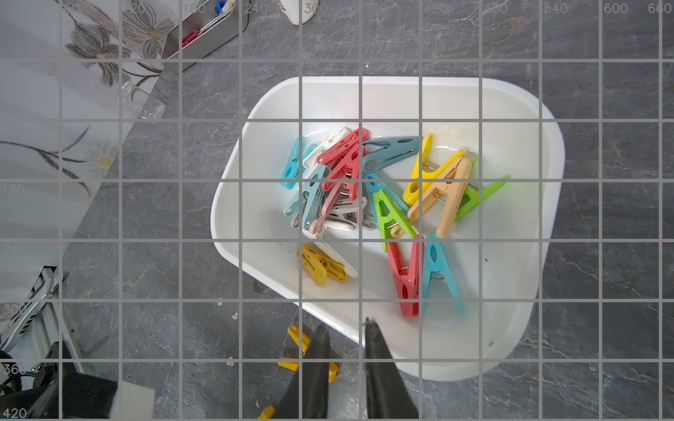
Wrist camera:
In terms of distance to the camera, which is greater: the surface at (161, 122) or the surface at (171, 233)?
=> The surface at (161, 122).
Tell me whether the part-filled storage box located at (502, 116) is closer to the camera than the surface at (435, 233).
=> Yes.
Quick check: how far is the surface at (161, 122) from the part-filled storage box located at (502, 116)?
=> 22.3in.
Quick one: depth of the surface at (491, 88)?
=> 5.6in.
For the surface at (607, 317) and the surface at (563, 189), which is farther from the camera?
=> The surface at (563, 189).
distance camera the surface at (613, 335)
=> 5.4in.
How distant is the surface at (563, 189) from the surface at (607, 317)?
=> 3.0in.
